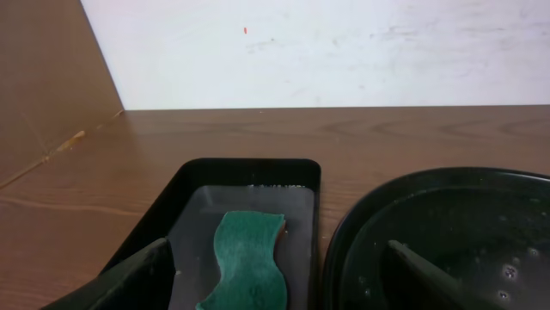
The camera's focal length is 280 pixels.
distance gripper fingertips→the sponge? Give it in cm. Reply in plain English.
=> The distance separating the sponge from the fingertips is 15.4 centimeters.
Robot, is the small rectangular tray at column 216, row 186 under 40 centimeters from your finger tips?
=> Yes.
